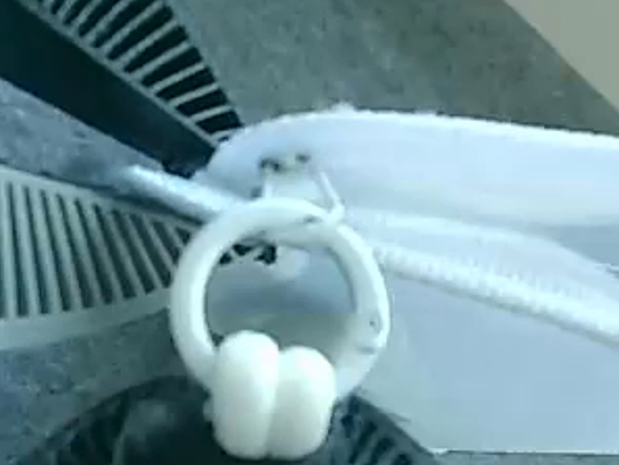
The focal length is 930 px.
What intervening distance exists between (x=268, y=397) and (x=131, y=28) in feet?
0.191

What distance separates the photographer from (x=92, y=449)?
0.104 m

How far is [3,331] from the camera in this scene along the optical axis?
0.350 ft

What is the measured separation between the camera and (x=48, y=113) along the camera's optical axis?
0.315 m

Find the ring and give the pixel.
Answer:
(275, 285)

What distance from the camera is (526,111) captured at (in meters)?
0.454

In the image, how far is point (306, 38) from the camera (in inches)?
15.77

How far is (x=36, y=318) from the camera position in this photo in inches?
4.31

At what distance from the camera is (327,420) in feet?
0.346

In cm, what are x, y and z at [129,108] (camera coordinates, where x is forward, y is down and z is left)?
(13.7, -1.8, 2.6)

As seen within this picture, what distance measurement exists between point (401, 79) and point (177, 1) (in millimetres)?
108

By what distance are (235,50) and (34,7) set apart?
0.264m

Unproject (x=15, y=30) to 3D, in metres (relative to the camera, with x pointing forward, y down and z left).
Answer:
(0.119, -0.026, 0.038)

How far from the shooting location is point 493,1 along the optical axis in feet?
1.599

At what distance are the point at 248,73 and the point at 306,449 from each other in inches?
11.12
